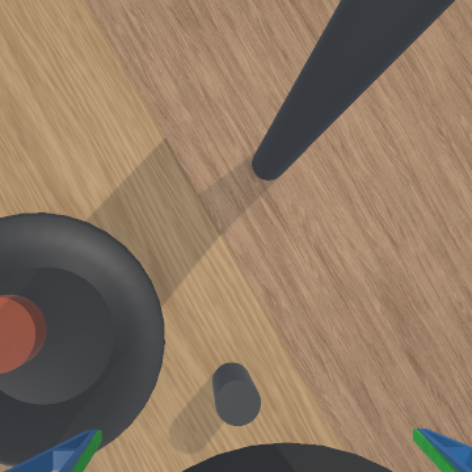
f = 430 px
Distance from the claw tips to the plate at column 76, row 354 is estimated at 0.200 m.
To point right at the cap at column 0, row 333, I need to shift 0.162 m left and 0.004 m up.
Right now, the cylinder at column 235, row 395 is 0.126 m from the gripper tips.
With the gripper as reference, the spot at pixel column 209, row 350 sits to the left.
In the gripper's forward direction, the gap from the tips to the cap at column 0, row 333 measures 0.135 m.
